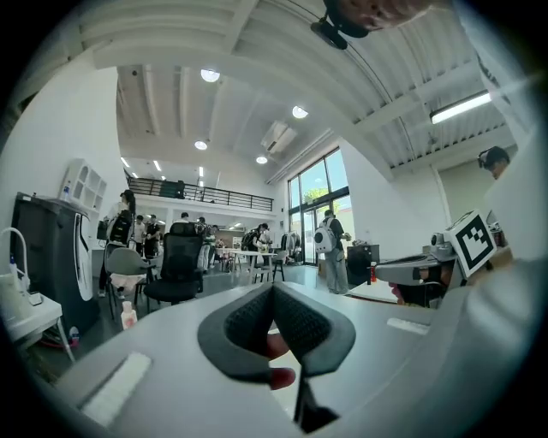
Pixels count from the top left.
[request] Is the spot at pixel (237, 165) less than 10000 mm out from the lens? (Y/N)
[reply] Y
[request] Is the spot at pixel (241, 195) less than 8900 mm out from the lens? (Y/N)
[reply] Y
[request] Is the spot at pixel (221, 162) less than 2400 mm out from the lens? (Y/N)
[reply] N
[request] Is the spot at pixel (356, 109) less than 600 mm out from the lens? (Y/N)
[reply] N
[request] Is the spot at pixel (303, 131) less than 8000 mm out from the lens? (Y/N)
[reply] Y
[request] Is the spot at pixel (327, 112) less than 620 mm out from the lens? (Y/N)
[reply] N
